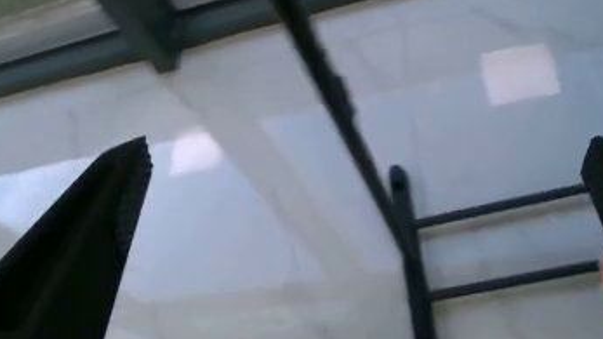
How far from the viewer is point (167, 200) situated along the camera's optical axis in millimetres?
1379

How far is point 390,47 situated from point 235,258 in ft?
2.021

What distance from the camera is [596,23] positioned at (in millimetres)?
1198

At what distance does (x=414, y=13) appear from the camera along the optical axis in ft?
4.551

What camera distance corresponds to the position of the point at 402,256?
105.6 centimetres

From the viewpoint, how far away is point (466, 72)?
1.249 m

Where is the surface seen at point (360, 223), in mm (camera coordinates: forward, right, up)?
(1173, 122, -113)

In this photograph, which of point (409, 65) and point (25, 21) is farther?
point (25, 21)

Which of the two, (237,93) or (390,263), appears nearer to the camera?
(390,263)

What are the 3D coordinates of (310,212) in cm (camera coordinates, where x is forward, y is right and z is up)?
(122.7, 1.8, -9.5)

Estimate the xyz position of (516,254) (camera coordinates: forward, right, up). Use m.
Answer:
(1.030, 0.397, -0.158)

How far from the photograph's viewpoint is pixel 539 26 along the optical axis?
4.077 ft

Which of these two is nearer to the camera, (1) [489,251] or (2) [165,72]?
(1) [489,251]

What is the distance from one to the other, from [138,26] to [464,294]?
1.029 m

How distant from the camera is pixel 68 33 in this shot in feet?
5.722

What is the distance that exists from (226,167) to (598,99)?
0.826 m

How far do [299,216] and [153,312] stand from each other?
38.2cm

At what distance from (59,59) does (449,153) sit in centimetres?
123.0

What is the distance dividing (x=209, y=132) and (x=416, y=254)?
642mm

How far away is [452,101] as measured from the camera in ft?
4.015

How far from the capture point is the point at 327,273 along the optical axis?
3.760 feet
